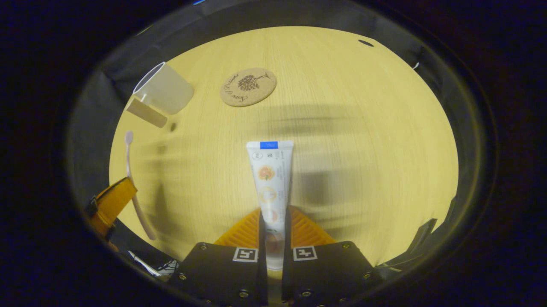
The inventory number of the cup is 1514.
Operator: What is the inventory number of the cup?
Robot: 1514
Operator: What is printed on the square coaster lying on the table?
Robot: The coaster is round rather than square, and it bears a dark tree-like design with lettering.
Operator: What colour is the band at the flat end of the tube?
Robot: Blue
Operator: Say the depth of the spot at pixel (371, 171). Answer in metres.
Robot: 0.133
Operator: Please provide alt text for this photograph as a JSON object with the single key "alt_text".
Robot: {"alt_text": "Wrist-camera view of a gripper at a tube on a light wooden table, with a cup, a coaster and a toothbrush nearby."}
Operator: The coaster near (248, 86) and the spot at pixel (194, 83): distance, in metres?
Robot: 0.152
